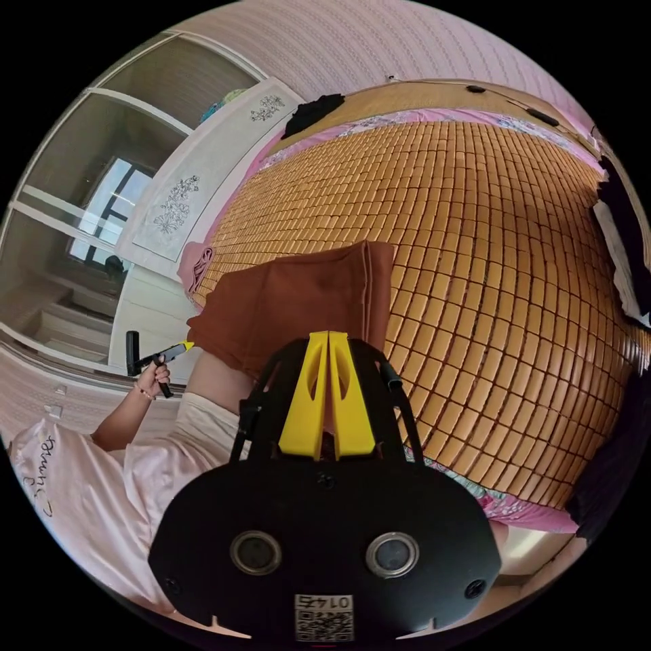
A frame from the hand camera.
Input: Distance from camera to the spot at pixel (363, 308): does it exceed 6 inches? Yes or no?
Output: yes
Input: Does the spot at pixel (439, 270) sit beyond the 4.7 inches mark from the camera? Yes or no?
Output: yes
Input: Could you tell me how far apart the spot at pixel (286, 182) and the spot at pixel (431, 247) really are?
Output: approx. 27.2 inches
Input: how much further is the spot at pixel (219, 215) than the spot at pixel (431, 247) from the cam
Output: approx. 32.0 inches
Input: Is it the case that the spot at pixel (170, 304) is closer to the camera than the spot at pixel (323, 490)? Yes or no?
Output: no
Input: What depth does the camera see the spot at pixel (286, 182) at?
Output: approx. 25.4 inches
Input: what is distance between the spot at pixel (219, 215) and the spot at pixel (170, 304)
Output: approx. 31.8 inches
